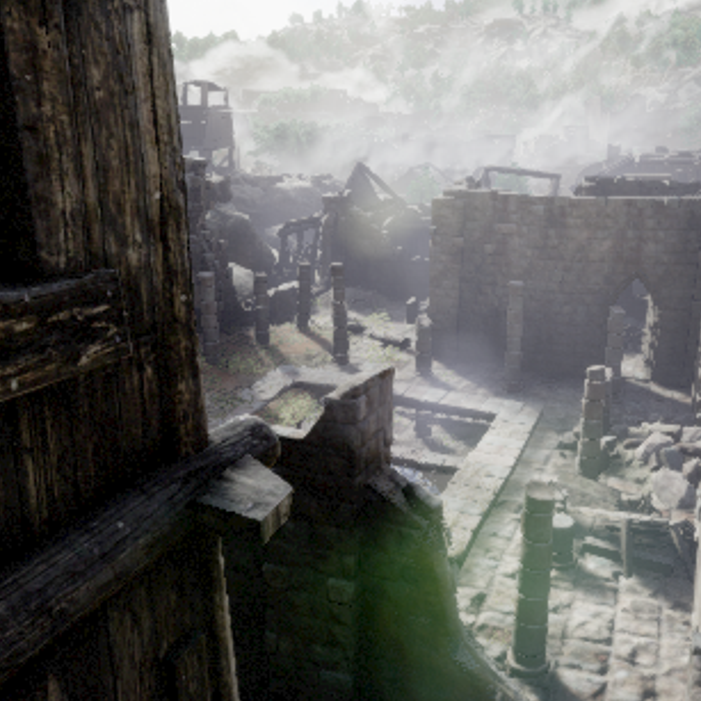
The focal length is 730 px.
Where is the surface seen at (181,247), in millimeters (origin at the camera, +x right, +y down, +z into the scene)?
(-672, -428, 2992)

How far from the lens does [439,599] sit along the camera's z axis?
974 cm

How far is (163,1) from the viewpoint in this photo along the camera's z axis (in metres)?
2.76

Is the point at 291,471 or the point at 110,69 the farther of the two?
the point at 291,471

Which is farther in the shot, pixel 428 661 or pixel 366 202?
pixel 366 202

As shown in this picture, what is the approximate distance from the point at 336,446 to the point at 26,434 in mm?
7148

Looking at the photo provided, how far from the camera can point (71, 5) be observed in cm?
237

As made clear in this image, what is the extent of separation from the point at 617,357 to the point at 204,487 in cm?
2318

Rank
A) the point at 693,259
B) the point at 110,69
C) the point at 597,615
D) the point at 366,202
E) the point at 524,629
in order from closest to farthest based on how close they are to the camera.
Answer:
the point at 110,69 < the point at 524,629 < the point at 597,615 < the point at 693,259 < the point at 366,202

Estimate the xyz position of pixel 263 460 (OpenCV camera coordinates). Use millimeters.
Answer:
(-398, 502, 3575)

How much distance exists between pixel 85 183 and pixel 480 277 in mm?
26901

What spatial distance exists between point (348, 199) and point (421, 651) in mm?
33485

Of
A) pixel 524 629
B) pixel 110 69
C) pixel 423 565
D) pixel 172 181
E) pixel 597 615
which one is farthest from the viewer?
pixel 597 615

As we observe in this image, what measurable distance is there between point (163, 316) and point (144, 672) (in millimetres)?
1415

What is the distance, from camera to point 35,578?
2.44 metres

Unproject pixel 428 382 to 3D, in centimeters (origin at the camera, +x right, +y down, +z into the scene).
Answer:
(295, 107, 2706)

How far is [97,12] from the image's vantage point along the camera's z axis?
2464 mm

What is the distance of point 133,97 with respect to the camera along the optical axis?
266 cm

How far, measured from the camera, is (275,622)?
1067cm

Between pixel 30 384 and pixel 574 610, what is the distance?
14.2 meters

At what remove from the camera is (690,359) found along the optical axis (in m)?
25.7

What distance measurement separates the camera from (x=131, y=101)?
8.70ft

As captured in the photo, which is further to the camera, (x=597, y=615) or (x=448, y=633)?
(x=597, y=615)
